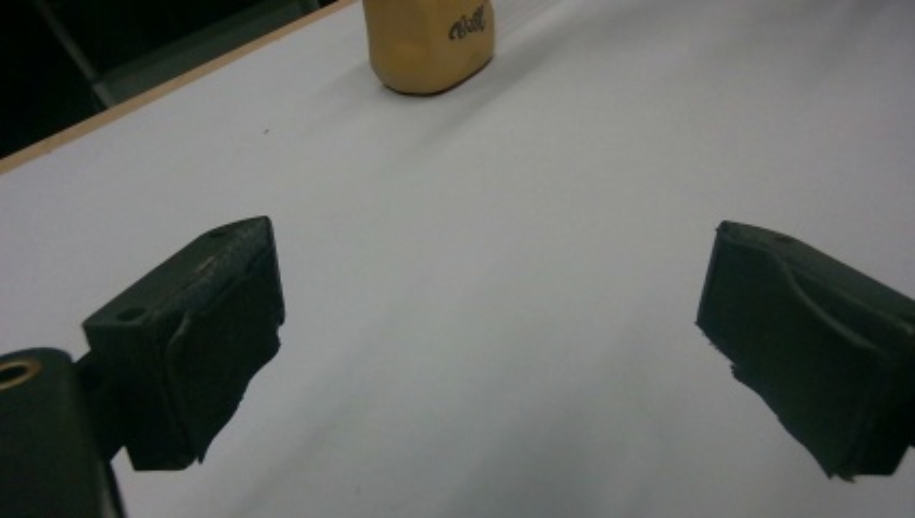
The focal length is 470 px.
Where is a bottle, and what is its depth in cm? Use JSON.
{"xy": [430, 35], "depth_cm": 26.6}
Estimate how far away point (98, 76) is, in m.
1.310
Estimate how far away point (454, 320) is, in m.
0.168
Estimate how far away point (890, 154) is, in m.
0.192
